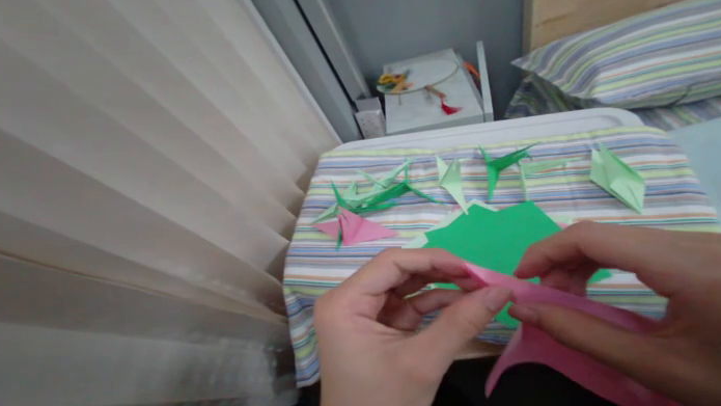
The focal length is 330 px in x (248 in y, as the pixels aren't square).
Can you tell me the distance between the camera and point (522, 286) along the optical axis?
0.476 feet

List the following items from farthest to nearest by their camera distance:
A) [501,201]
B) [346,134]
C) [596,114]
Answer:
[346,134]
[596,114]
[501,201]

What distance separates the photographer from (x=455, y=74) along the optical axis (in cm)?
93.1

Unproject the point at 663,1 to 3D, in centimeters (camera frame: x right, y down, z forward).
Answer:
(83.0, -73.3, 86.9)

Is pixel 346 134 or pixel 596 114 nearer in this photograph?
pixel 596 114

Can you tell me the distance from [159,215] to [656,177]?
0.520 m

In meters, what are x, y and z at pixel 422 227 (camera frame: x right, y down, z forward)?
(0.079, 0.041, 0.410)

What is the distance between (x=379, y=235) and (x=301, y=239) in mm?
120

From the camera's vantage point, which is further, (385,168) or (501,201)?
(385,168)

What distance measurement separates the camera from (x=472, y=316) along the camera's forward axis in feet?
0.440

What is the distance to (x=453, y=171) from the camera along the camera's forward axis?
0.422m

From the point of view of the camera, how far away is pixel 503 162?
1.412 ft

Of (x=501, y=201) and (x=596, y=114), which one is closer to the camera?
(x=501, y=201)

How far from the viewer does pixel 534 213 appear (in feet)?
1.245

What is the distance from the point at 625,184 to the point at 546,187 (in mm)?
83

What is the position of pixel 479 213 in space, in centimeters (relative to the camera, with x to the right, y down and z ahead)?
(15.1, 1.8, 40.4)

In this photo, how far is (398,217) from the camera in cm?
43.7

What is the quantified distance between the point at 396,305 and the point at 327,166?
0.422 metres

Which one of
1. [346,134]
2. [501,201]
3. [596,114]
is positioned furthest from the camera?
[346,134]

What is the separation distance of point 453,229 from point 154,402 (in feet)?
1.183

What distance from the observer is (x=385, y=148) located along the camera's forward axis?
561 millimetres

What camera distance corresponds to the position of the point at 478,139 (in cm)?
51.8

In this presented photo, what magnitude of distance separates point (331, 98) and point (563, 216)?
710 mm
